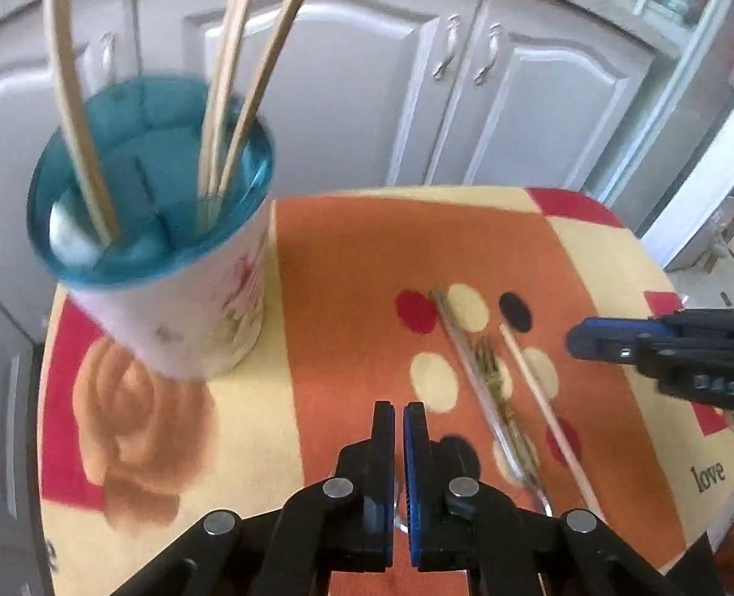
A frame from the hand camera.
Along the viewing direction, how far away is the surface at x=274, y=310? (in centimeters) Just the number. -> 24.8
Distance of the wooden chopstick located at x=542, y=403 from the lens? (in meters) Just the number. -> 0.229
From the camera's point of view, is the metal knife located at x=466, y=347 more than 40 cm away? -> no
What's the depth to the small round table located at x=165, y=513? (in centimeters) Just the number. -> 16.1
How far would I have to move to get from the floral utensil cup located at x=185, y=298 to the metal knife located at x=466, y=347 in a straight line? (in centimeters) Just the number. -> 17.6
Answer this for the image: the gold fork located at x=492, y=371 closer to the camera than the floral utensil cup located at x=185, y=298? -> no
